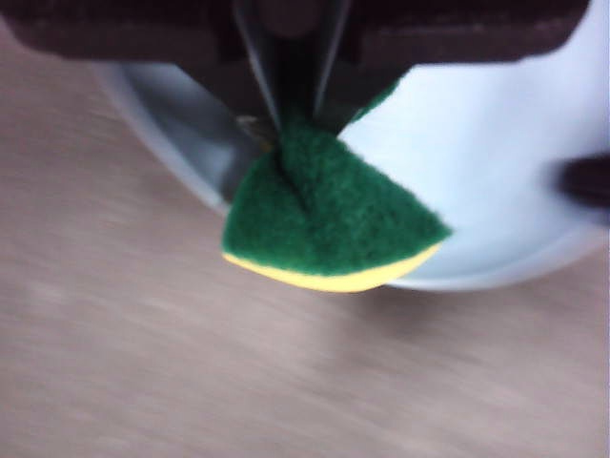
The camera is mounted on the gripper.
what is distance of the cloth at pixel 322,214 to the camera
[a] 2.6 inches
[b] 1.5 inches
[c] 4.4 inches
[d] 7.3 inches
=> c
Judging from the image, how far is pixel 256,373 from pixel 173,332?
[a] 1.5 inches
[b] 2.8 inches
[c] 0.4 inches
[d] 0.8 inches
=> b
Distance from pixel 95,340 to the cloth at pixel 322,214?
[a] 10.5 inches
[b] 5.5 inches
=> a
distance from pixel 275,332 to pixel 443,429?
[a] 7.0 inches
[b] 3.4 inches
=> a
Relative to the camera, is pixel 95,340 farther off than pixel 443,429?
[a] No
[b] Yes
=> a
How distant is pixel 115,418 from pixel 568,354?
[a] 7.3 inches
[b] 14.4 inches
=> b
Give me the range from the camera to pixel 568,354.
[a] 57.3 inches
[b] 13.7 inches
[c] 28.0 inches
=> b
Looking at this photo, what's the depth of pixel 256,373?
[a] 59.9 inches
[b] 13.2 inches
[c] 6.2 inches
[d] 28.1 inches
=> b
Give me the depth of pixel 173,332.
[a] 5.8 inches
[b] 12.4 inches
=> b
